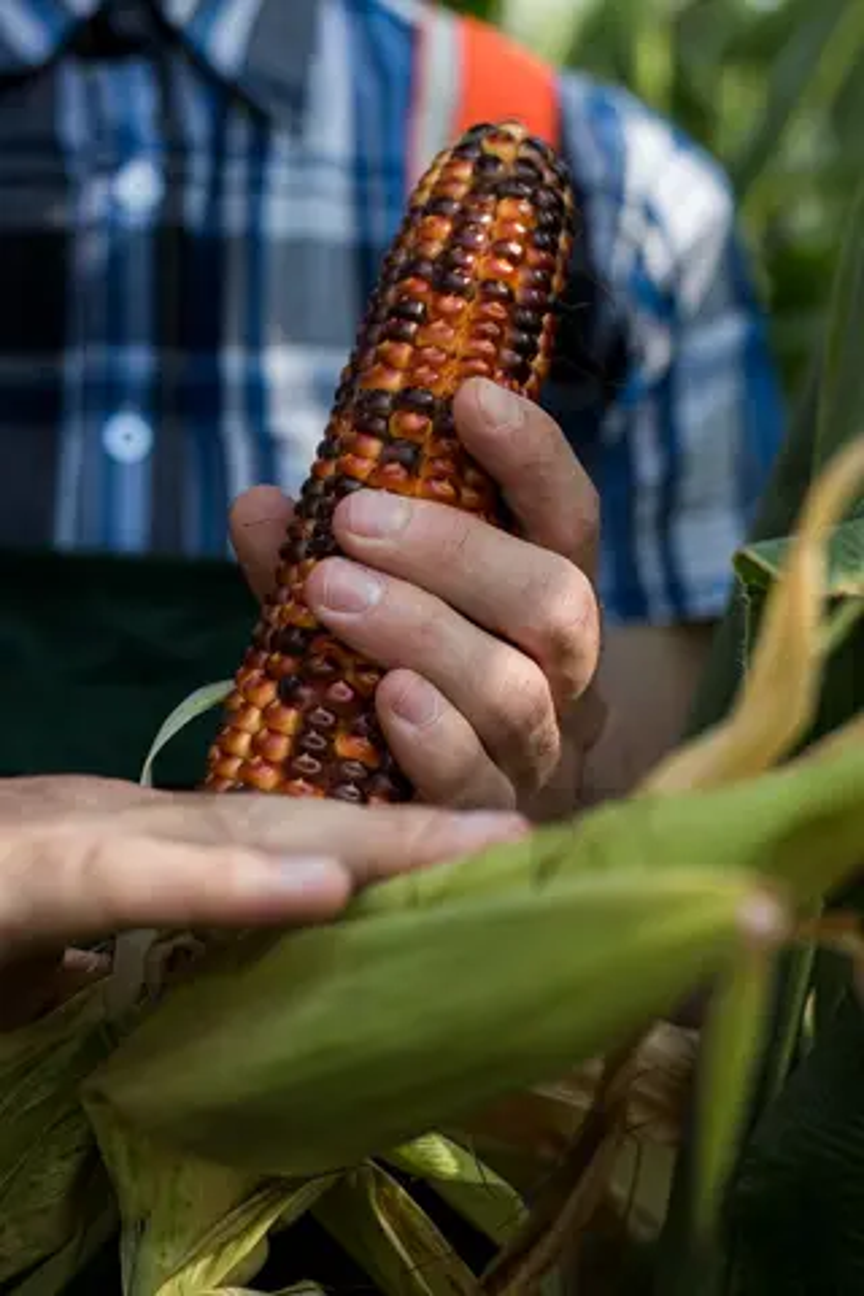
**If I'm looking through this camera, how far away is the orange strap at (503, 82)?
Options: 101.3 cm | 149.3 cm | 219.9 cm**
101.3 cm

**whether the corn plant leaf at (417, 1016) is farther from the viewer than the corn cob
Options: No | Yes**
No

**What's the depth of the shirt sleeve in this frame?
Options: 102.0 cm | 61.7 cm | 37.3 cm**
102.0 cm

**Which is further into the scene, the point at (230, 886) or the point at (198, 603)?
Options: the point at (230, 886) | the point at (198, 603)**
the point at (198, 603)

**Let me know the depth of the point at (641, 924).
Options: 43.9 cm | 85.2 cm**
43.9 cm

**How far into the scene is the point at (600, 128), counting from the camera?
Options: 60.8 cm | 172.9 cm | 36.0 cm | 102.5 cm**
102.5 cm

